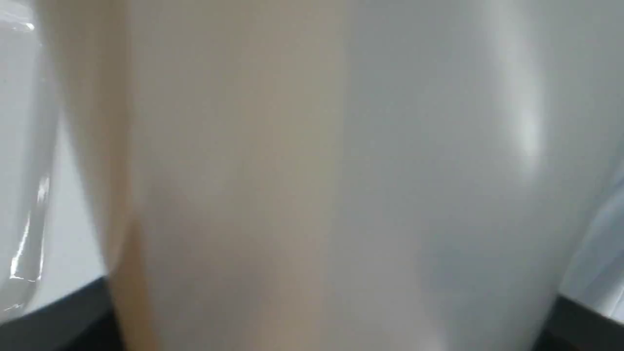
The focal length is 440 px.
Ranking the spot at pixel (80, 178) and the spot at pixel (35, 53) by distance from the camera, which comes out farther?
the spot at pixel (80, 178)
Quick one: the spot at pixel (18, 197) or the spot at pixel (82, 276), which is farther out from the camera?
the spot at pixel (82, 276)
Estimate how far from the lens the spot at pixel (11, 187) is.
25.8 centimetres
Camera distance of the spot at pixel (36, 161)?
27.0 centimetres
